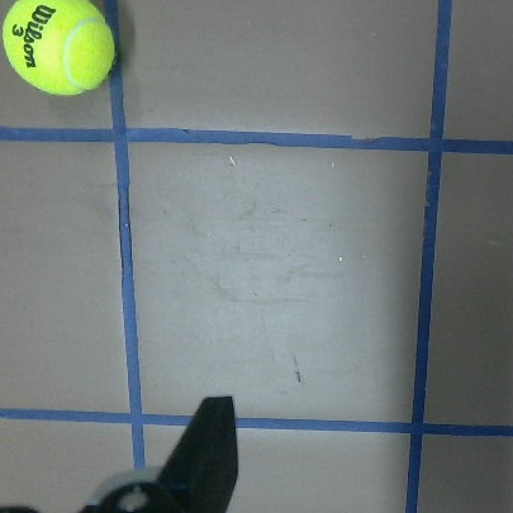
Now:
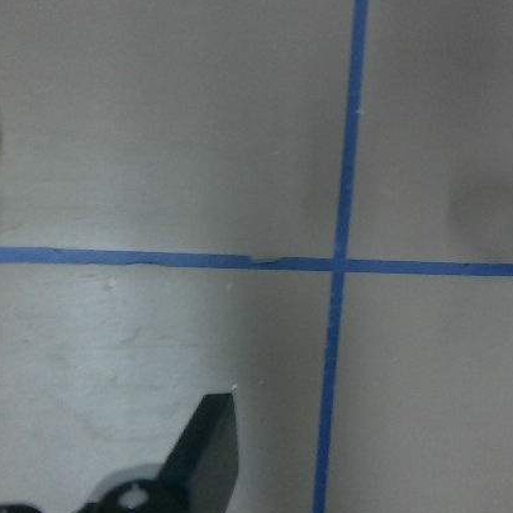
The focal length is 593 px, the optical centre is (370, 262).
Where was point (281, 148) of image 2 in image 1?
[379, 28]
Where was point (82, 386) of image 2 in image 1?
[211, 253]
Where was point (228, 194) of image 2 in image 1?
[330, 76]
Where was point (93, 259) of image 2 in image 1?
[215, 139]
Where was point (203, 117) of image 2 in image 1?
[306, 1]
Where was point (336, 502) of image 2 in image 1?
[434, 374]
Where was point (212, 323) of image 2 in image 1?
[318, 199]
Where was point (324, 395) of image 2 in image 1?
[422, 272]
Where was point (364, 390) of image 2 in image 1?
[461, 269]
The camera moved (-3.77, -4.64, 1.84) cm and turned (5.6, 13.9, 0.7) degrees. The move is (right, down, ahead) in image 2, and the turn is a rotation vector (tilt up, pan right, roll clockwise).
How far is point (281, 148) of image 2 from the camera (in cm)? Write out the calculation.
In image 1: (379, 28)
Lens distortion: small
Corrected for the turn = (379, 28) rotated by (-5.6, -13.9, -0.7) degrees = (232, 89)
Shift in y = 89 - 148 = -59 px
Pixels from centre = 89 - 262 = -173 px
Depth = (focal length × move down - pixels from centre × move ahead) / shift = (593 × (-4.64) - (-173) × 1.84) / (-59) = (-2751.52 - (-318.32)) / (-59) = -2433.2 / (-59) = 41.2 cm
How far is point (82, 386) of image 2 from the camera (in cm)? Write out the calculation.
In image 1: (211, 253)
Lens distortion: small
Corrected for the turn = (211, 253) rotated by (-5.6, -13.9, -0.7) degrees = (42, 317)
Shift in y = 317 - 386 = -69 px
Pixels from centre = 317 - 262 = 55 px
Depth = (focal length × move down - pixels from centre × move ahead) / shift = (593 × (-4.64) - 55 × 1.84) / (-69) = (-2751.52 - 101.2) / (-69) = -2852.72 / (-69) = 41.3 cm
